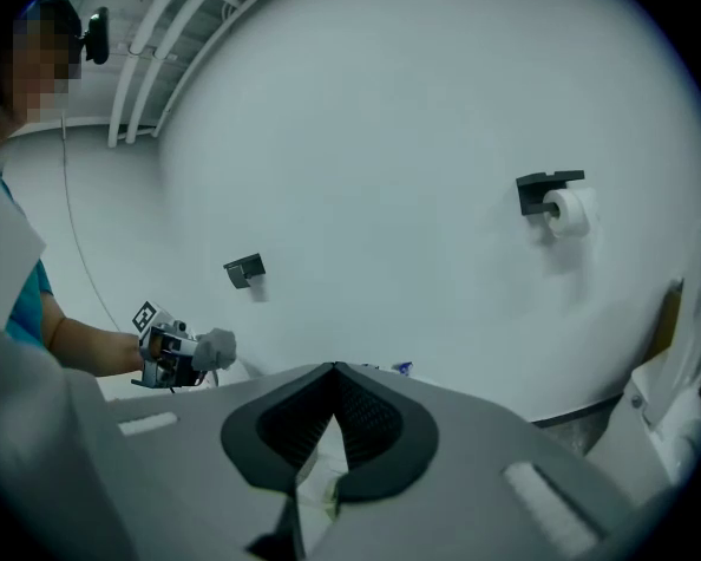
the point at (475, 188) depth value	39.6 cm
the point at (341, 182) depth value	52.2 cm
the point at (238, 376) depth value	87.7 cm
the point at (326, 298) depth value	69.1 cm
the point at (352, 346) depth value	72.3 cm
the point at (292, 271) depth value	71.3 cm
